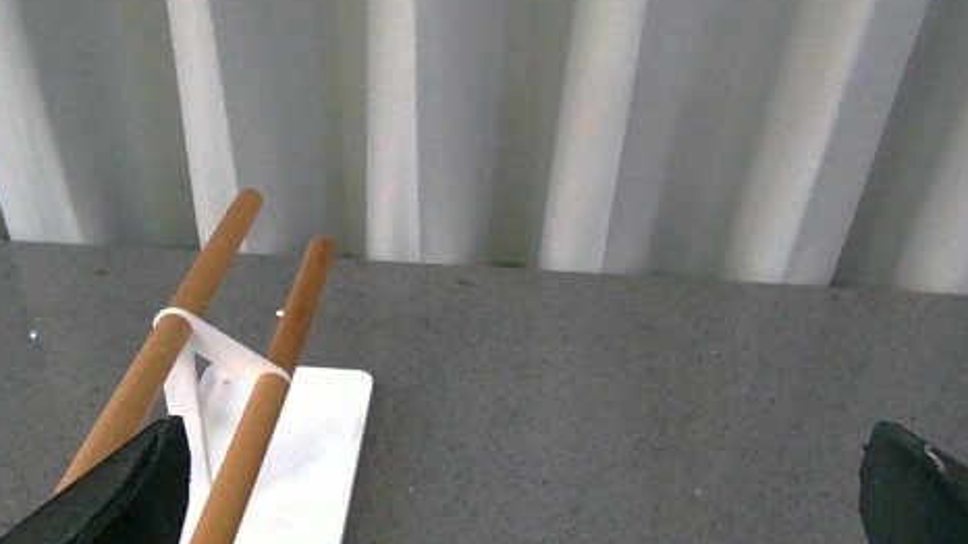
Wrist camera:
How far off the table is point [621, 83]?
166 mm

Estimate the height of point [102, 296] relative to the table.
0 mm

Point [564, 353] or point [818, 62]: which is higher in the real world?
Point [818, 62]

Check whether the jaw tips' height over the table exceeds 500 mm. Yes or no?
No

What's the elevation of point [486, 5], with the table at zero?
212 mm

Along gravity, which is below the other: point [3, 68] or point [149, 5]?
Point [3, 68]

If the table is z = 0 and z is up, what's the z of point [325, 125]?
105 mm

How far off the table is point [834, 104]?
161 mm

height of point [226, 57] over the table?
172 mm

